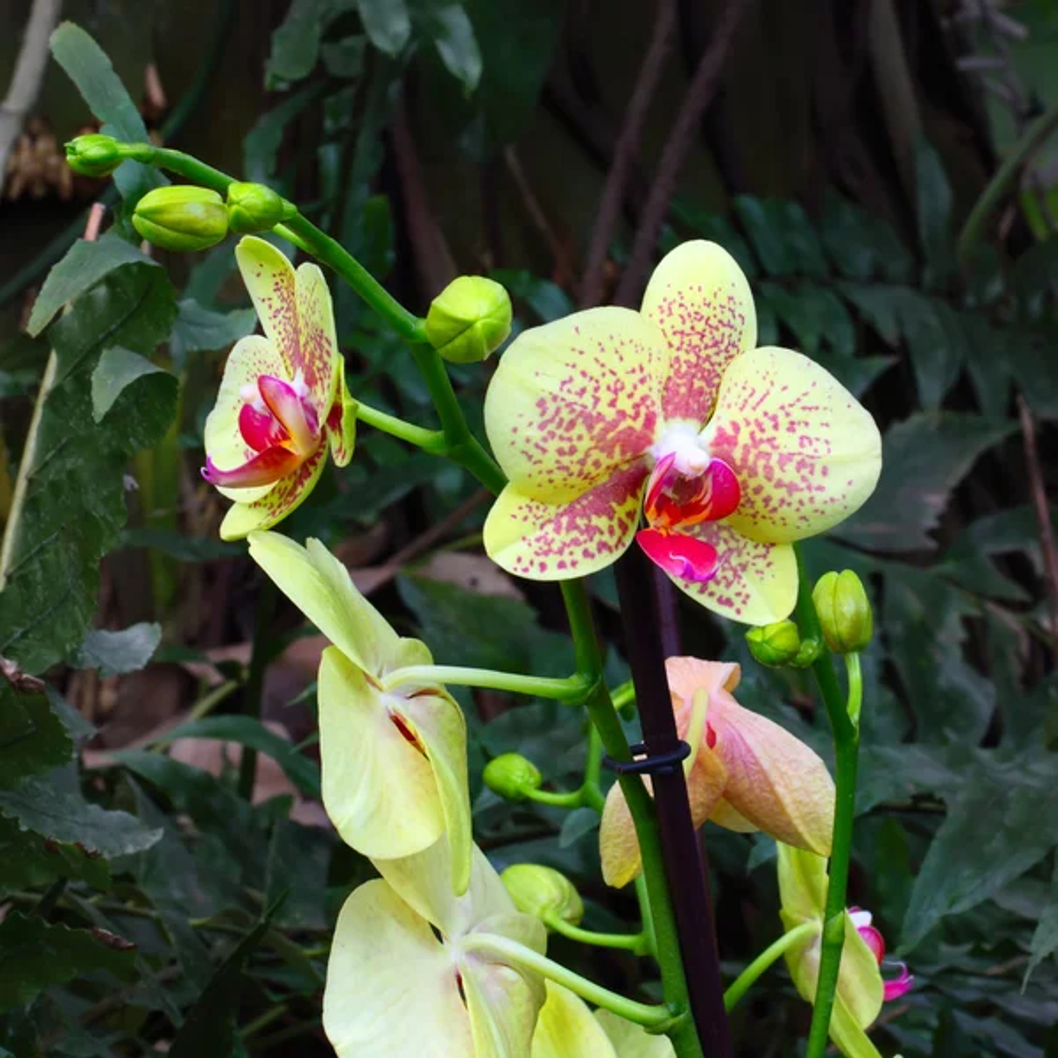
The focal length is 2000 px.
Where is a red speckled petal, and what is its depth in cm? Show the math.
Position in the image: (792, 445)
Opposite edges: (755, 350), (826, 529)
Size in pixels = √((826 − 755)² + (529 − 350)²) = 193 px
Real size ≈ 3.9 cm
Depth = focal length × real size / size in pixels = 2000 × 3.9 / 193 = 40.4 cm
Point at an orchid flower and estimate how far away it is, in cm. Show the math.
Position in the image: (672, 443)
Opposite edges: (485, 418), (880, 468)
Size in pixels = √((880 − 485)² + (468 − 418)²) = 398 px
Real size ≈ 8.0 cm
Depth = focal length × real size / size in pixels = 2000 × 8.0 / 398 = 40.2 cm
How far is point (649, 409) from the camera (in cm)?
40.8
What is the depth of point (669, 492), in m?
0.402
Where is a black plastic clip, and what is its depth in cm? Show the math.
Position in the image: (649, 760)
Opposite edges: (605, 766), (690, 753)
Size in pixels = √((690 − 605)² + (766 − 753)²) = 86 px
Real size ≈ 1.7 cm
Depth = focal length × real size / size in pixels = 2000 × 1.7 / 86 = 39.5 cm
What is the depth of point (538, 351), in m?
0.391
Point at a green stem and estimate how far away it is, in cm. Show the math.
Position in the image: (566, 979)
Opposite edges: (464, 937), (669, 1025)
Size in pixels = √((669 − 464)² + (1025 − 937)²) = 223 px
Real size ≈ 4.5 cm
Depth = focal length × real size / size in pixels = 2000 × 4.5 / 223 = 40.4 cm
